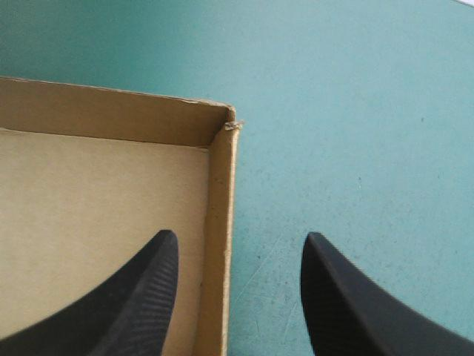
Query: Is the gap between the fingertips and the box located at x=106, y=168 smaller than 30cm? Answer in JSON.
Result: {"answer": true}
